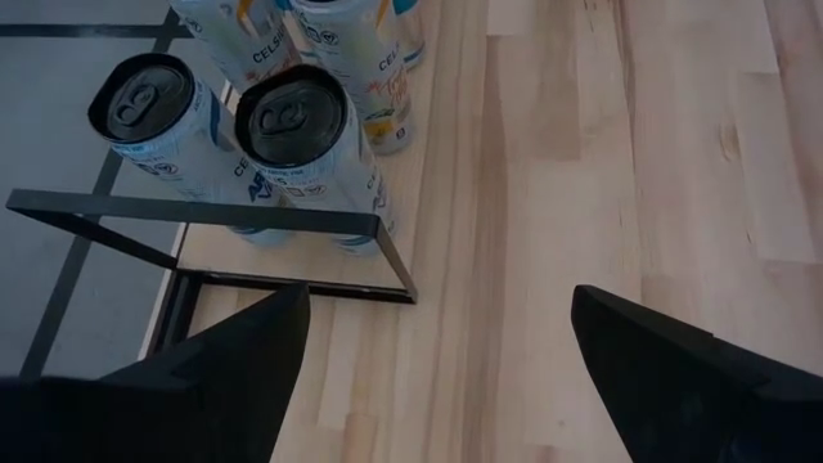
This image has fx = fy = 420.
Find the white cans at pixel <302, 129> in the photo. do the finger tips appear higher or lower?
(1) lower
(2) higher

1

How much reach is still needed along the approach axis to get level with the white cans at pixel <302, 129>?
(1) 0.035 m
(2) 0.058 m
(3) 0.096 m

3

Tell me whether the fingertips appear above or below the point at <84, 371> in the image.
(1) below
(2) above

2

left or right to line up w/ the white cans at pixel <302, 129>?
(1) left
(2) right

1

